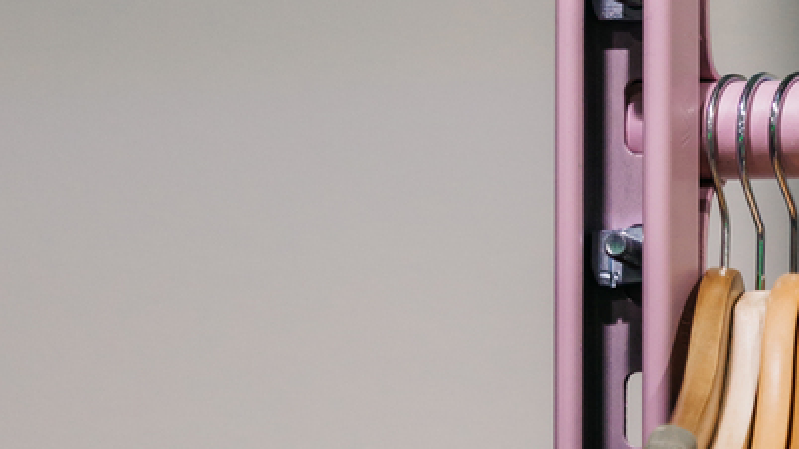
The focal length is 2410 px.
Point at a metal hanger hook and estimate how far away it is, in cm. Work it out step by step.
Position in the image: (746, 169)
Endpoints: (752, 76), (758, 287)
Size in pixels = √((758 - 752)² + (287 - 76)²) = 211 px
Real size ≈ 8.2 cm
Depth = focal length · real size / size in pixels = 2410 · 8.2 / 211 = 93.7 cm
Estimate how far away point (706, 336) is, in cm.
90.8
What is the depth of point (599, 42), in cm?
93.1
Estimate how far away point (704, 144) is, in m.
0.94
